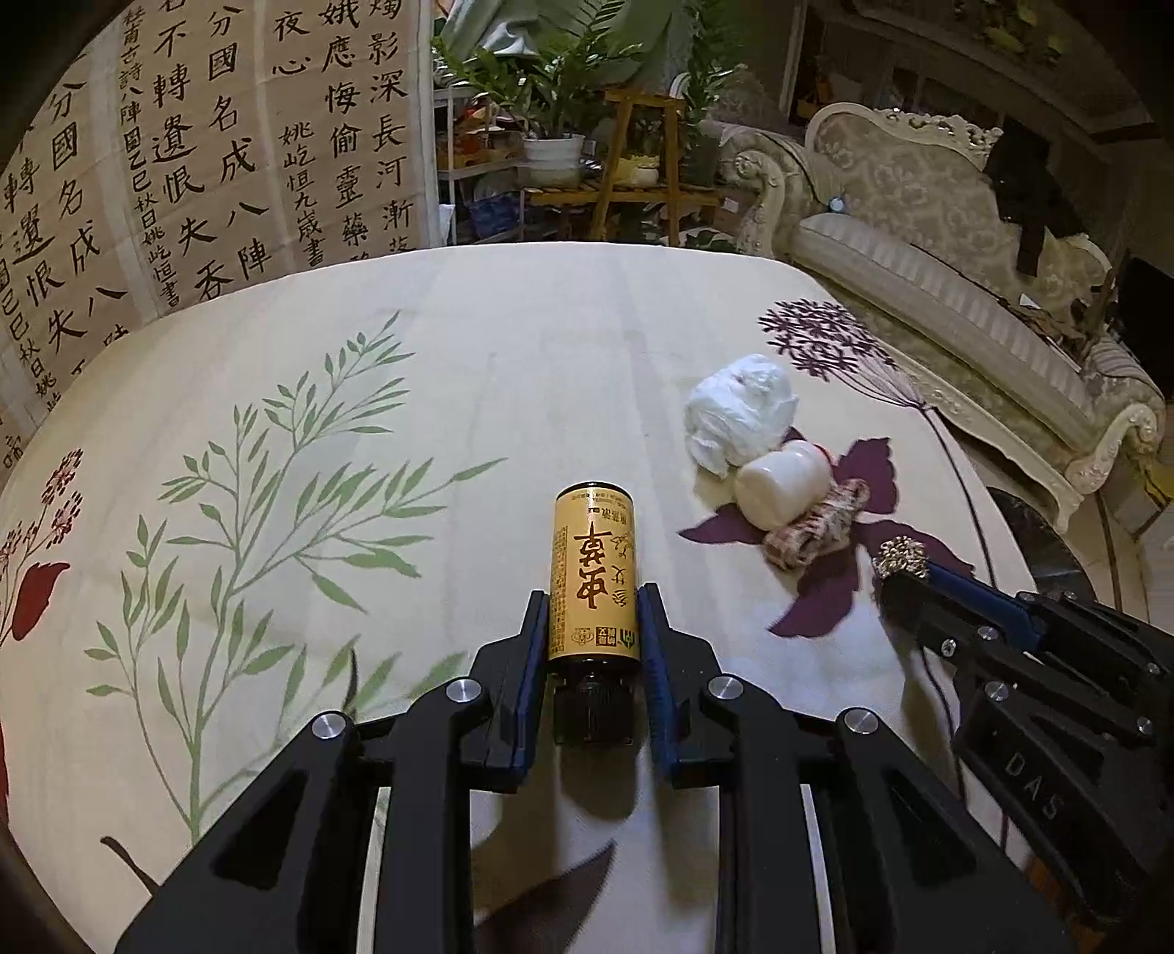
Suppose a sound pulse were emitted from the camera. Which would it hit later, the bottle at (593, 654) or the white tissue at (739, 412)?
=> the white tissue
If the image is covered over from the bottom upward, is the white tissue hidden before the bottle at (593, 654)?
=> no
